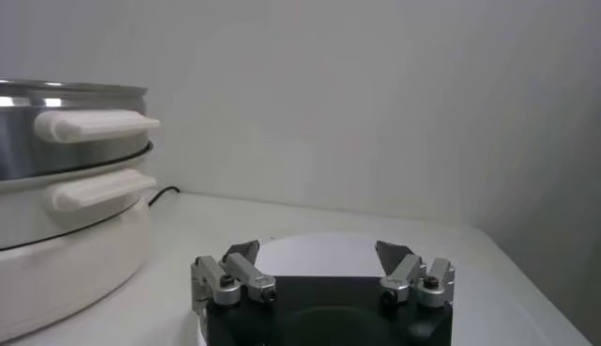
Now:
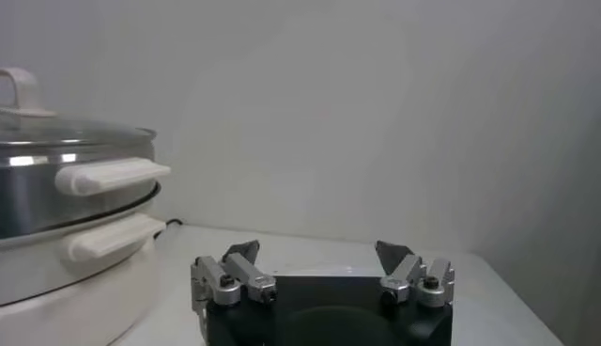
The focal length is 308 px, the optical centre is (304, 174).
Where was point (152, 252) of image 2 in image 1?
[145, 213]
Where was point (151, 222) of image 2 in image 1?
[141, 177]
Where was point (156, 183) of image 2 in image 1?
[148, 142]
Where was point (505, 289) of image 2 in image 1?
[505, 262]
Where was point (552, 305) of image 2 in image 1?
[552, 281]
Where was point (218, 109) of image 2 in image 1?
[217, 74]
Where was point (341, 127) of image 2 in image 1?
[343, 94]
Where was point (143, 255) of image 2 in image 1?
[134, 213]
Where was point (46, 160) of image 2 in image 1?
[26, 103]
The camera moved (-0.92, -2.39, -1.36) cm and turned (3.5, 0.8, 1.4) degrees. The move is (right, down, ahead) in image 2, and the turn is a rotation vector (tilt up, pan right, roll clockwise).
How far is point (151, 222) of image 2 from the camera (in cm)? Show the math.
Same point in image 1: (141, 177)
Lens distortion: small
Without the rotation = (141, 177) rotated by (-3.5, -0.8, -1.4) degrees = (135, 200)
Shift in y = 200 - 222 = -22 px
Pixels from centre = 200 - 174 = 26 px
Depth = (focal length * move down - pixels from centre * move ahead) / shift = (308 * (-2.39) - 26 * (-1.36)) / (-22) = (-736.12 - (-35.36)) / (-22) = -700.76 / (-22) = 31.9 cm
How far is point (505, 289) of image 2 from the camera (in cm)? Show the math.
Same point in image 1: (505, 262)
Lens distortion: small
Without the rotation = (505, 262) rotated by (-3.5, -0.8, -1.4) degrees = (505, 277)
Shift in y = 277 - 289 = -12 px
Pixels from centre = 277 - 174 = 103 px
Depth = (focal length * move down - pixels from centre * move ahead) / shift = (308 * (-2.39) - 103 * (-1.36)) / (-12) = (-736.12 - (-140.08)) / (-12) = -596.04 / (-12) = 49.7 cm
